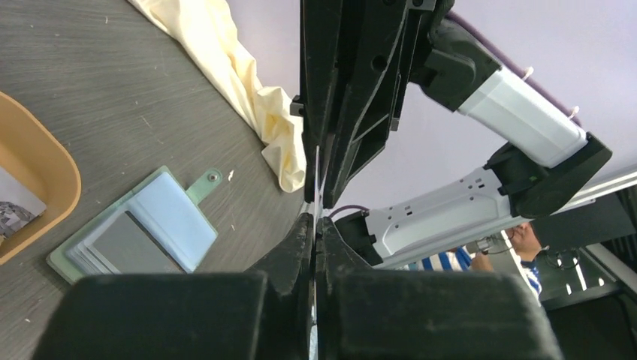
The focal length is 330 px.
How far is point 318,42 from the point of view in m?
0.174

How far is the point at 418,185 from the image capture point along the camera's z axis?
797 mm

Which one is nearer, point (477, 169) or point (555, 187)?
point (555, 187)

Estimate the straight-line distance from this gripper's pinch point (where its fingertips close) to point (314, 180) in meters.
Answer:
0.025

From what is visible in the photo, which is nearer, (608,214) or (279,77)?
(279,77)

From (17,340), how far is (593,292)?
19.558 ft

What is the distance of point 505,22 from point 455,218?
16.69 inches

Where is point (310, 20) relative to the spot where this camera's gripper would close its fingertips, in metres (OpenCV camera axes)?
(-0.002, -0.104, 0.023)

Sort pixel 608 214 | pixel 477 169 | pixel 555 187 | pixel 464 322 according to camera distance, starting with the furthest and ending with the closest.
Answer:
pixel 608 214 > pixel 477 169 > pixel 555 187 > pixel 464 322

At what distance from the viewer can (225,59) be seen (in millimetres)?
566

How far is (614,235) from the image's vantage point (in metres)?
0.868

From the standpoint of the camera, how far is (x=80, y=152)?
0.933 ft

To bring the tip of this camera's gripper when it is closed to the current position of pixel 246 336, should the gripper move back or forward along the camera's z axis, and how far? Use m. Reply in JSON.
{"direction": "back", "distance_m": 0.118}

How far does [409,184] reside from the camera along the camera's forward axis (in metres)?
0.800

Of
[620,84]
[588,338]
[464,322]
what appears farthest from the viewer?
[588,338]

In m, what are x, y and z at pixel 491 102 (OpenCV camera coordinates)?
(0.168, -0.078, 0.313)

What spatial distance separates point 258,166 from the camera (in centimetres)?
59.4

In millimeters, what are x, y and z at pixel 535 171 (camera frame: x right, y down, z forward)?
(273, -14, 405)

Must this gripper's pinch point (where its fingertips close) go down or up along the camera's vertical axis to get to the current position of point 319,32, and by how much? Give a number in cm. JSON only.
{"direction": "up", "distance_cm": 9.8}

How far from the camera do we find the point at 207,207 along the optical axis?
0.412m

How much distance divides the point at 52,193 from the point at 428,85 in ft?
0.993

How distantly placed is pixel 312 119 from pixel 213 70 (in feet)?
1.440

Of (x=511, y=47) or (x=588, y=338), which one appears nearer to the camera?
(x=511, y=47)

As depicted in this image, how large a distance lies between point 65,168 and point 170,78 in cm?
26.8

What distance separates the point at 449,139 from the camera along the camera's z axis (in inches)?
29.20

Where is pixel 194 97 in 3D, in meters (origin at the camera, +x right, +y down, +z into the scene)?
(-0.188, -0.128, 0.490)

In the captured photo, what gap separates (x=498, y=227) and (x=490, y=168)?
11.1 centimetres
